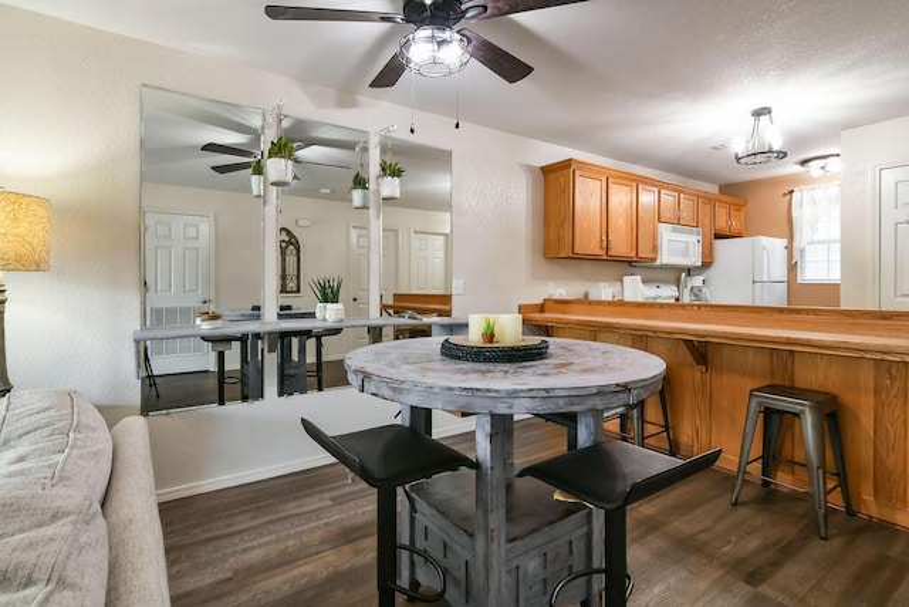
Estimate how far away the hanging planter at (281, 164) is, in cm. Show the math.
Edges: (281, 135), (278, 187)
Real size ≈ 30.4 cm
Size in the image = √((281 - 278)² + (187 - 135)²) = 52 px
Focal length ≈ 460 px
Distance = focal length × real size / size in the image = 460 × 30.4 / 52 = 268.9 cm
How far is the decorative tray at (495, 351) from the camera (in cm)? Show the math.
Edges: (440, 348), (549, 350)
Real size ≈ 35.0 cm
Size in the image = √((549 - 440)² + (350 - 348)²) = 109 px
Distance = focal length × real size / size in the image = 460 × 35.0 / 109 = 147.7 cm
